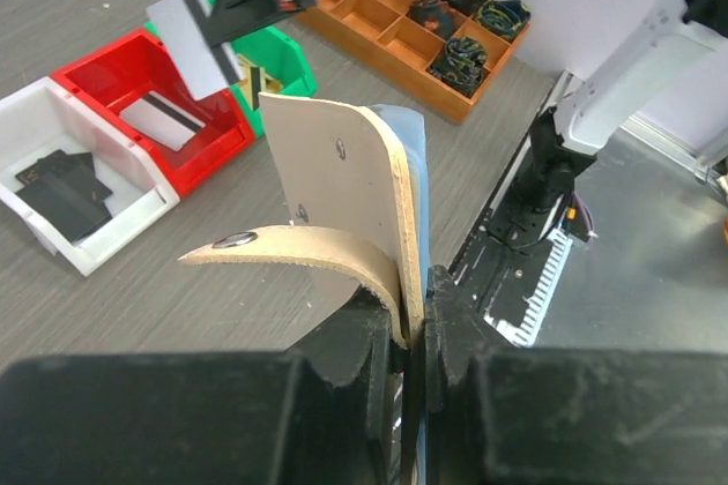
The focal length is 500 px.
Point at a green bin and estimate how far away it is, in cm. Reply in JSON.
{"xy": [266, 46], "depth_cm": 67.2}
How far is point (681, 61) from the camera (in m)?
0.479
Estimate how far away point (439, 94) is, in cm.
74.1
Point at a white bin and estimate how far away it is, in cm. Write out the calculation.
Location: (38, 121)
Edge pixels: (18, 214), (97, 115)
Size in the image = √((97 - 18)² + (214 - 115)²) = 127 px
Actual size ≈ 12.5 cm
Distance from the camera = focal length · actual size / size in the image = 500 · 12.5 / 127 = 49.2 cm
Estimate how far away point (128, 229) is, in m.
0.510
